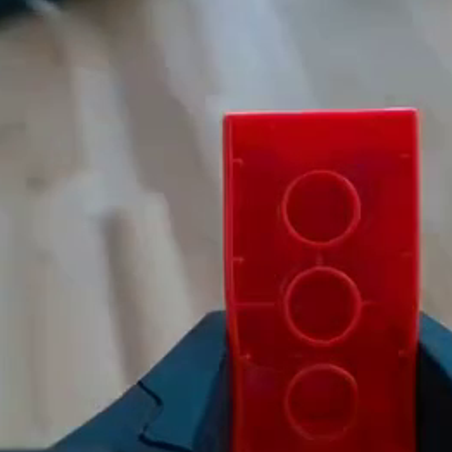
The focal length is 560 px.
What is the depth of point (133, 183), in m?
0.351
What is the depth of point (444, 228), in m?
0.278
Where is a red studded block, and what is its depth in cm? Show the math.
Position in the image: (321, 168)
Endpoints: (228, 306), (416, 306)
Span in pixels = 416 − 228 = 188 px
Actual span ≈ 3.0 cm
Distance = focal length × actual span / span in pixels = 560 × 3.0 / 188 = 8.9 cm
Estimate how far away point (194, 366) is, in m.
0.081
